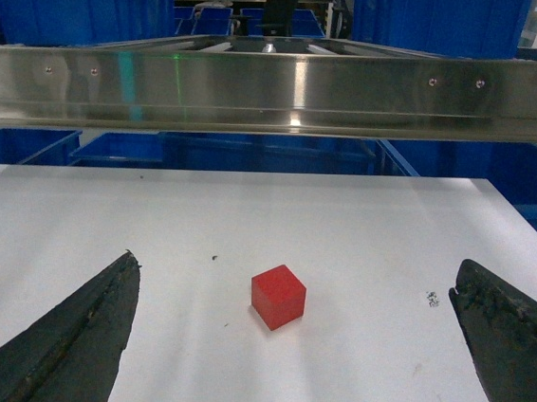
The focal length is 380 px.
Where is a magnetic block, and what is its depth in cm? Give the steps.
Position in the image: (278, 293)
Endpoints: (266, 271), (291, 320)
Span in the image = √((291 − 266)² + (320 − 271)²) = 55 px
Actual span ≈ 4.7 cm
Depth = focal length × actual span ÷ span in the image = 380 × 4.7 ÷ 55 = 32.5 cm
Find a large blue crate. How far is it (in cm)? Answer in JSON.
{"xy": [116, 4], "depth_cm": 90.0}
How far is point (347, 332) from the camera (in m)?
0.329
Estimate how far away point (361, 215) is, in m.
0.481
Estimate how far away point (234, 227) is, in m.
0.453
